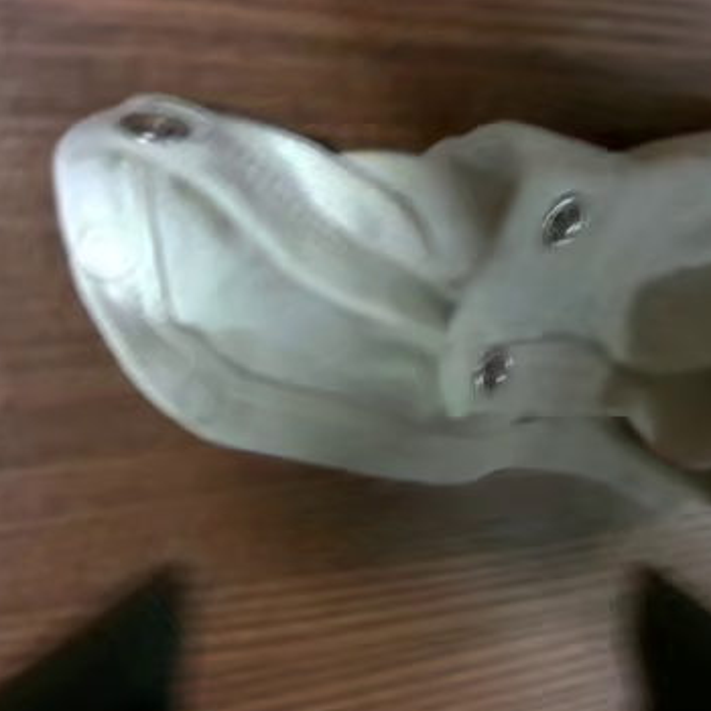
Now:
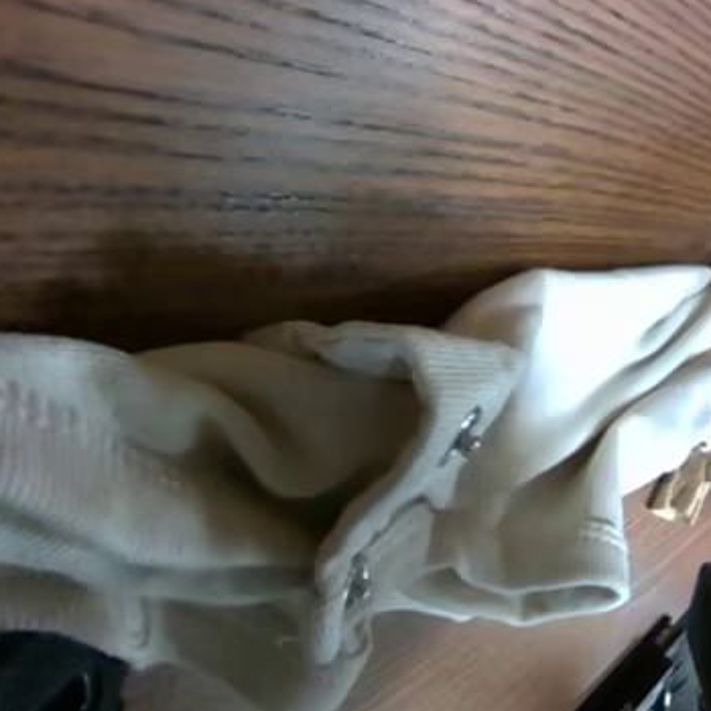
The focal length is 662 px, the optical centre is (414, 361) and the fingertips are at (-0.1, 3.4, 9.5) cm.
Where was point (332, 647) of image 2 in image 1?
[457, 399]
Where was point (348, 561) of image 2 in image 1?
[480, 341]
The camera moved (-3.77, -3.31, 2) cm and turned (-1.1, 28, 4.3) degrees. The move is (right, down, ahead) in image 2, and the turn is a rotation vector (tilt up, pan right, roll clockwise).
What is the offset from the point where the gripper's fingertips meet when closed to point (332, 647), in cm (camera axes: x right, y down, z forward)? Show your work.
Match in image 1: (457, 399)
Lens distortion: small
With the camera's turn undone = (457, 399) rotated by (1.1, -28, -4.3) degrees = (118, 398)
Shift in y = 398 - 647 = -249 px
Pixels from centre = 398 - 361 = 37 px
Depth = (focal length * move down - pixels from centre * move ahead) / shift = (662 * (-3.31) - 37 * 2) / (-249) = (-2191.22 - 74) / (-249) = -2265.22 / (-249) = 9.1 cm
Right of the camera = (x - centre x) * depth / focal length = (332 - 414) * 9.1 / 662 = -1.1 cm
Down from the camera = (y - centre y) * depth / focal length = (647 - 361) * 9.1 / 662 = 3.9 cm
From the fingertips = (right, down, depth) - fingertips = (-1.1, 3.9, 9.1) - (-0.1, 3.4, 9.5) = (-1.0, 0.5, -0.4) cm
Is that point where the fingertips would close? yes
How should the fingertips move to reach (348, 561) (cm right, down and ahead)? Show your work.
Match in image 1: (480, 341)
Lens distortion: small
With the camera's turn undone = (480, 341) rotated by (1.1, -28, -4.3) degrees = (140, 334)
Shift in y = 334 - 561 = -227 px
Pixels from centre = 334 - 361 = -27 px
Depth = (focal length * move down - pixels from centre * move ahead) / shift = (662 * (-3.31) - (-27) * 2) / (-227) = (-2191.22 - (-54)) / (-227) = -2137.22 / (-227) = 9.4 cm
Right of the camera = (x - centre x) * depth / focal length = (348 - 414) * 9.4 / 662 = -0.9 cm
Down from the camera = (y - centre y) * depth / focal length = (561 - 361) * 9.4 / 662 = 2.8 cm
From the fingertips = (right, down, depth) - fingertips = (-0.9, 2.8, 9.4) - (-0.1, 3.4, 9.5) = (-0.8, -0.6, -0.1) cm
Is that point where the fingertips would close? yes
